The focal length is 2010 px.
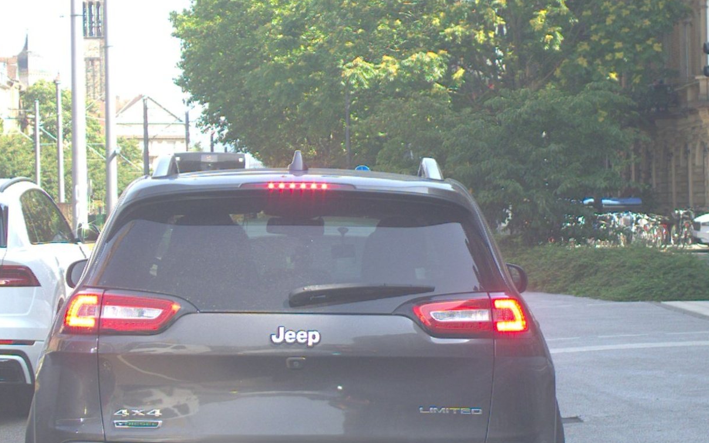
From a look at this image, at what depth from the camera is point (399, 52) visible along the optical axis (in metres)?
66.1

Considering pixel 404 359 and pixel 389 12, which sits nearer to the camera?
pixel 404 359

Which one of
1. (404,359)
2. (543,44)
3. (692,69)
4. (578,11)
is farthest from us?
(543,44)

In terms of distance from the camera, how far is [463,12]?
62.4 metres

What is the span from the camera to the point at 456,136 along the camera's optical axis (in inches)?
1646

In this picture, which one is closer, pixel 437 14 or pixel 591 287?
pixel 591 287

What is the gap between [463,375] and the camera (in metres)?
6.34

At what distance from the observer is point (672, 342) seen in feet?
64.4

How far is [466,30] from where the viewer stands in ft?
202

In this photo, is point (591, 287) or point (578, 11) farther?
point (578, 11)

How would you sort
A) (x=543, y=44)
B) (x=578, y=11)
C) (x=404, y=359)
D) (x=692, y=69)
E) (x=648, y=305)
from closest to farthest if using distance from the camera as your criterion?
(x=404, y=359) < (x=648, y=305) < (x=578, y=11) < (x=692, y=69) < (x=543, y=44)

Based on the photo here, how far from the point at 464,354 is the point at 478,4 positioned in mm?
56265

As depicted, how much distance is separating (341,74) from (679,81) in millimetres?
11746

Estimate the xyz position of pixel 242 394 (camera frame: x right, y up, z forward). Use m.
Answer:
(-0.35, -0.53, 6.24)

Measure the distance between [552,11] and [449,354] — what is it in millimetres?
57427

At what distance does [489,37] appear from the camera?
214 feet

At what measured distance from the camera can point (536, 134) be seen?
114 ft

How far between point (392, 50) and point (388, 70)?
1382cm

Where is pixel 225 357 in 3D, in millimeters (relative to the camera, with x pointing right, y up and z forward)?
(-404, -423, 6288)

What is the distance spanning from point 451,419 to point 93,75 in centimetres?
3902

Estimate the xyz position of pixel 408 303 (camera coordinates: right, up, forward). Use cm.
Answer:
(17, -26, 638)

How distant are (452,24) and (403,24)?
3.66 metres

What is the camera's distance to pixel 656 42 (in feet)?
206
